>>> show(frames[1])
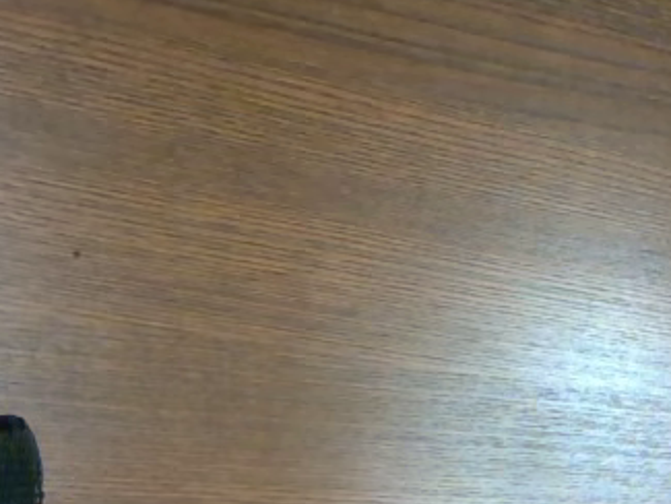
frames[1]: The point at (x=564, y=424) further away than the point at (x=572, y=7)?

yes

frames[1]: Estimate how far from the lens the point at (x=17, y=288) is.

22.2 cm

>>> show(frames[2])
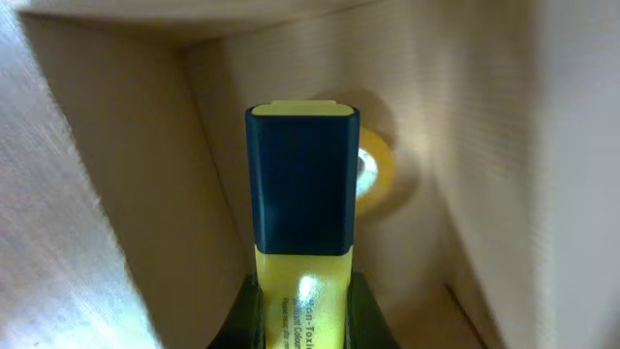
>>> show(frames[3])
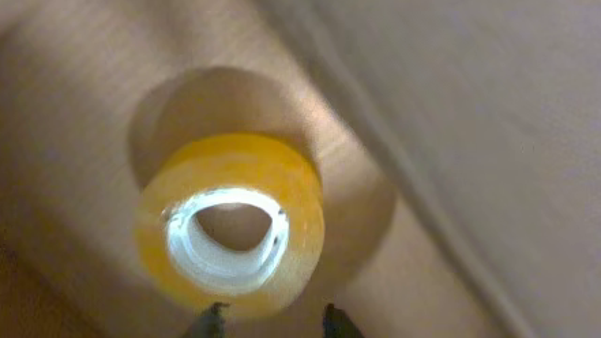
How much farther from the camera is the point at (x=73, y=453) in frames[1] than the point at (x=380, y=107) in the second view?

6.9 cm

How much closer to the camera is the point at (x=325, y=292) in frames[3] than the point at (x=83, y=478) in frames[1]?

10.2 cm

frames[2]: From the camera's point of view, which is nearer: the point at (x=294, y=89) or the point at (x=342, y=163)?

the point at (x=342, y=163)

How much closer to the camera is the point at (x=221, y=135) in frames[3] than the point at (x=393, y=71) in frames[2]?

4.3 cm

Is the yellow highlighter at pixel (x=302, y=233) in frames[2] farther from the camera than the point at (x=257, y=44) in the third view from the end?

no

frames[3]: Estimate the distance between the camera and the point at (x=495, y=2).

12.0 cm

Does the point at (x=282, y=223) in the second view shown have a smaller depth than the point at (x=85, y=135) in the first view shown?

yes

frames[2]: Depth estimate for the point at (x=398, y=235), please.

20.6 cm

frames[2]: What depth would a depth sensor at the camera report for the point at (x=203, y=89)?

18.6 cm

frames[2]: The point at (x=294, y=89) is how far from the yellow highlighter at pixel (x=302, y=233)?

12.9 cm

